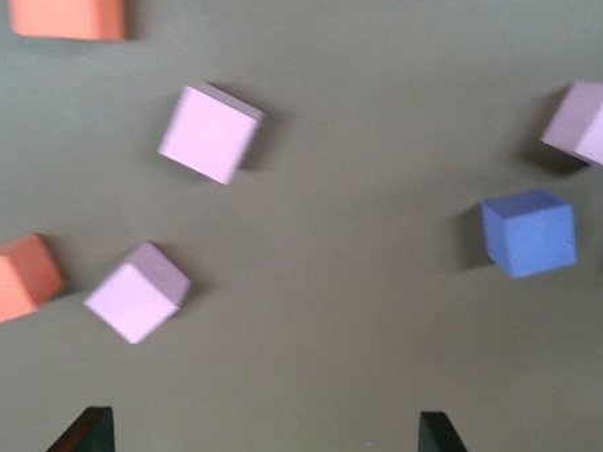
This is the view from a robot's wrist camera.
Query: distance from camera to the pink block at (x=137, y=294), in mm?
Result: About 466 mm.
Query: Is pixel (x=270, y=435) nearer the camera than pixel (x=419, y=201) is? Write 1 for yes and 0 for no.
Result: 0
Query: What's the camera depth reading for pixel (x=6, y=258), in mm?
Result: About 456 mm.
Query: what is distance of pixel (x=159, y=361) to the camera
Give it in mm.
Result: About 561 mm.
Query: Judging from the image, how far is pixel (x=6, y=258) from the pink block at (x=137, y=294), in mm?
Result: About 119 mm.
Query: How far does the camera sit from pixel (x=131, y=423), in mm?
Result: About 586 mm.
Query: What distance is there between pixel (x=270, y=435) and pixel (x=563, y=189), in mm?
Result: About 414 mm.
Query: Camera distance of pixel (x=70, y=248), in mm?
Result: About 518 mm.
